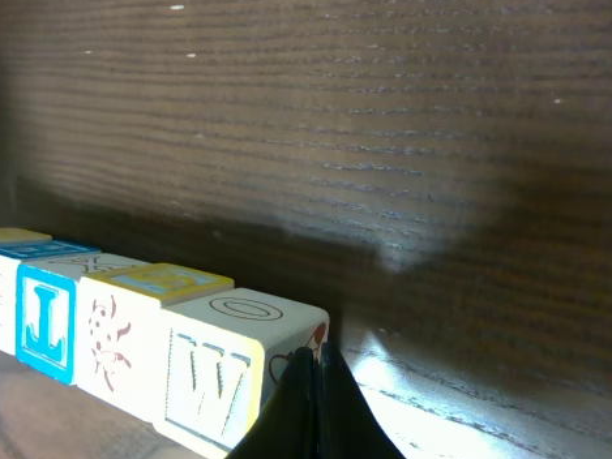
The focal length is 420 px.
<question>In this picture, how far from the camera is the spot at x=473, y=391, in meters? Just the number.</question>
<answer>0.104</answer>
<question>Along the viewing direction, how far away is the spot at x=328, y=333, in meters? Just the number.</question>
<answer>0.120</answer>
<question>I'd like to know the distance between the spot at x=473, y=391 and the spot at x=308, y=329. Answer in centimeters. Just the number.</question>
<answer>4.4</answer>
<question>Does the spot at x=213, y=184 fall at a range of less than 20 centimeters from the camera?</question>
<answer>Yes</answer>
